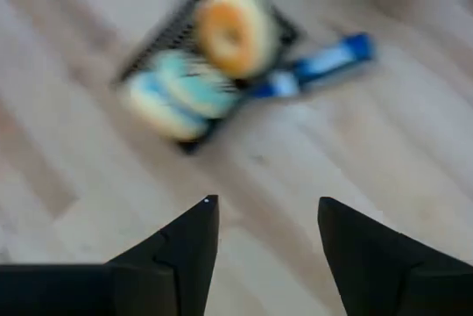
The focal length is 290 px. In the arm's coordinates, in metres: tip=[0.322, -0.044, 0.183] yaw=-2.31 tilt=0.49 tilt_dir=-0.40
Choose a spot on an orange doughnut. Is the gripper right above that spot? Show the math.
Orange doughnut: pixel (229, 35)
Going straight down, the gripper lands at: (285, 196)
Gap right in the picture ≈ -0.048 m
Gap up in the picture ≈ 0.146 m
Picture right, in the arm's axes = (cos(yaw), sin(yaw)) = (cos(-2.31), sin(-2.31)) = (-0.674, -0.739)
Picture up, in the arm's axes = (-sin(yaw), cos(yaw)) = (0.739, -0.674)
Move = gap right × picture right + gap up × picture up = -0.048 × (-0.674, -0.739) + 0.146 × (0.739, -0.674) = (0.140, -0.063) m
New position = tip + move = (0.322, -0.044) + (0.140, -0.063) = (0.462, -0.107) m
Distance to move = √(0.140² + (-0.063)²) = 0.154 m
Lined up (within 0.02 m)? 0.154 ≥ 0.02, so no
